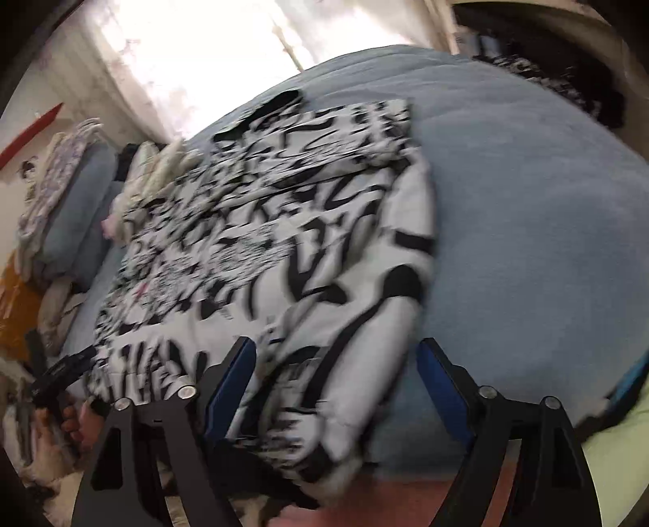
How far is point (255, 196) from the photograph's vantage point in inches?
16.05

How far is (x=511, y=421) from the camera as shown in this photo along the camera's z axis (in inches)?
2.04

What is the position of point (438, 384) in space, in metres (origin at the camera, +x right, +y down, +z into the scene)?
(0.043, 0.044, 0.087)

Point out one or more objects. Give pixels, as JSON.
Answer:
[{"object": "bright curtained window", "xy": [202, 48]}]

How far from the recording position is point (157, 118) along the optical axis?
1378mm

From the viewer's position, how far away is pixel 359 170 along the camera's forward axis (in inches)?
12.90

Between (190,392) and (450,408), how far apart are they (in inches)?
3.60

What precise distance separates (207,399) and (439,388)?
0.283 ft

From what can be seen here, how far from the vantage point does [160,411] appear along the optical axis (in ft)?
0.190

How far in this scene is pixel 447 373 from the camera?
8.1 cm

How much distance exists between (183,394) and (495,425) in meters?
0.099

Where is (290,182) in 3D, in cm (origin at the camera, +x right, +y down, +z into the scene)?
(-6.6, -14.7, 38.1)

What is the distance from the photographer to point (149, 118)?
1.345 meters

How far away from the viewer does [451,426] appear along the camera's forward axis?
70mm

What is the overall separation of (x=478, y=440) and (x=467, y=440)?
0.035 feet
